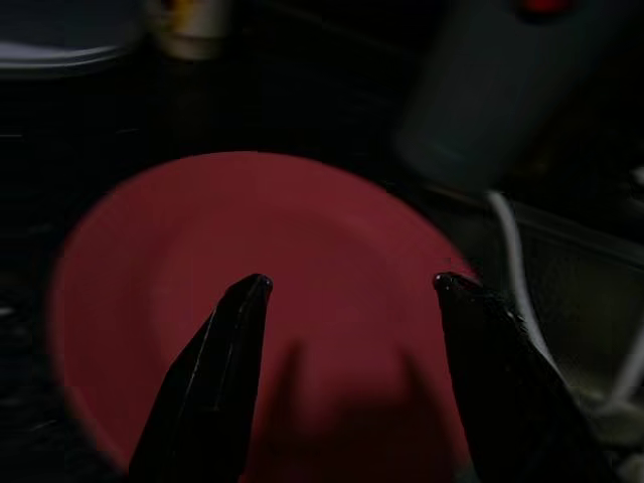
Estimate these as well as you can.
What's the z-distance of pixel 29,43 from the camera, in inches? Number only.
11.4

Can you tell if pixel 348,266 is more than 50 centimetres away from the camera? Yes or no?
no

